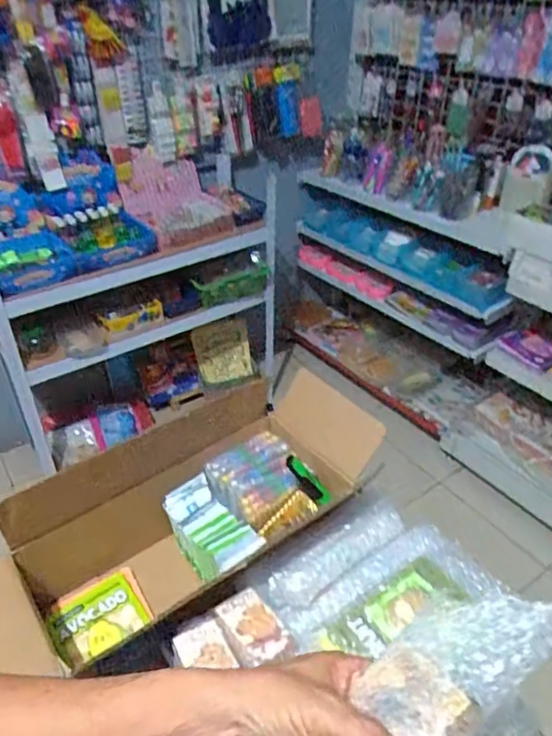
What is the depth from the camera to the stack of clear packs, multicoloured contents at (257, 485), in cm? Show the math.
Edges: (230, 448), (297, 527)
True size across the view ≈ 15.0 cm
Size in pixels = sqrt((297 - 230)^2 + (527 - 448)^2) = 104 px
Focal length ≈ 550 px
Depth = focal length * true size / size in pixels = 550 * 15.0 / 104 = 79.3 cm
